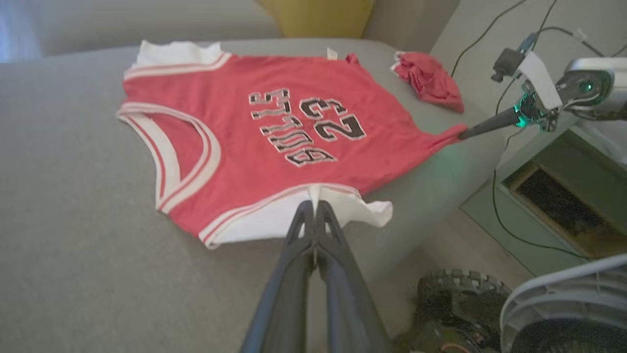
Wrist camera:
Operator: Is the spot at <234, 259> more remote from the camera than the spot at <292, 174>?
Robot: nope
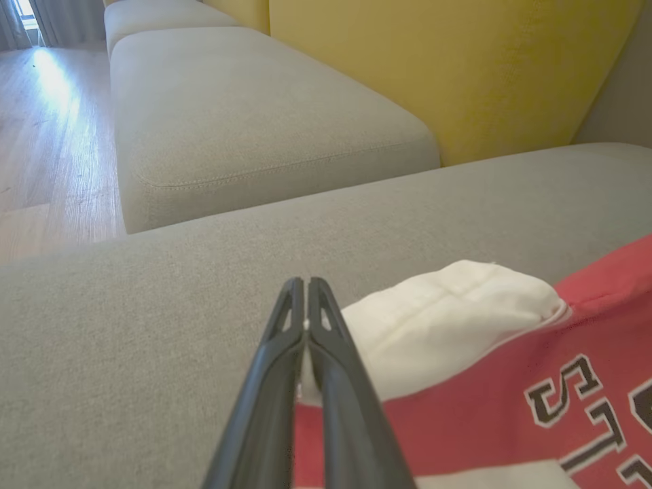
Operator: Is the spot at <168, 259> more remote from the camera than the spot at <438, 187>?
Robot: nope
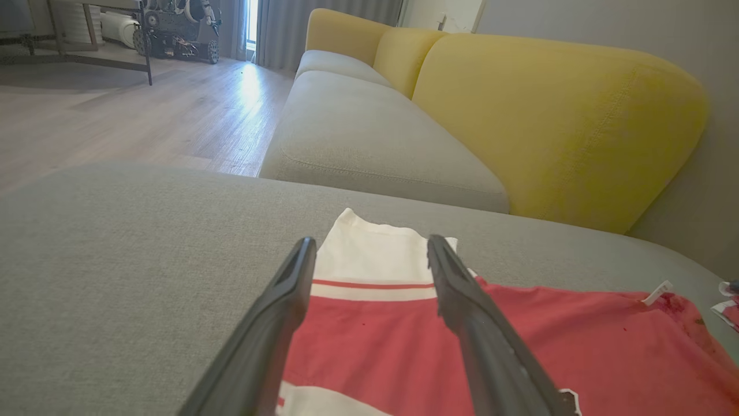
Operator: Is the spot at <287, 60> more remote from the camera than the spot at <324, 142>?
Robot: yep
